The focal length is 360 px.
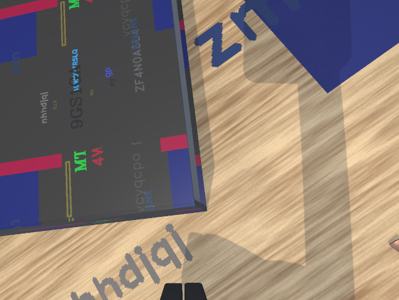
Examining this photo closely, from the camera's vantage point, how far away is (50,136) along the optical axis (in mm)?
117

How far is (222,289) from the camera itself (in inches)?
5.10

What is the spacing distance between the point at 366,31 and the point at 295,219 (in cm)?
7.8

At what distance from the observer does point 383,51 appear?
14.0 centimetres

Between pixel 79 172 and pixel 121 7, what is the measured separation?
0.059 meters

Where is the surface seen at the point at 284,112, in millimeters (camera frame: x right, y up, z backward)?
(33, 15, -141)

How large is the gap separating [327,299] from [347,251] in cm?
1.8

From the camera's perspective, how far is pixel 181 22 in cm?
15.4

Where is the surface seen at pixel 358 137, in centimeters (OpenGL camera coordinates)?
(5.8, 0.4, -13.5)

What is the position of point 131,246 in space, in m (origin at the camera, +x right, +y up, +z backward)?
(-0.026, -0.037, -0.137)

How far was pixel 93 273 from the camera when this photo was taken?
0.450 ft

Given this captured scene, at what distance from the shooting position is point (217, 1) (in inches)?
6.11

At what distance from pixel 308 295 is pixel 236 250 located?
2.8 cm

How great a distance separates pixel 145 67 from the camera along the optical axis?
0.118 metres

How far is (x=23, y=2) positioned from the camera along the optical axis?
0.429ft

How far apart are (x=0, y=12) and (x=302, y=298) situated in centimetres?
15.1

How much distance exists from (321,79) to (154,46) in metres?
0.067

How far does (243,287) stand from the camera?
0.129 metres
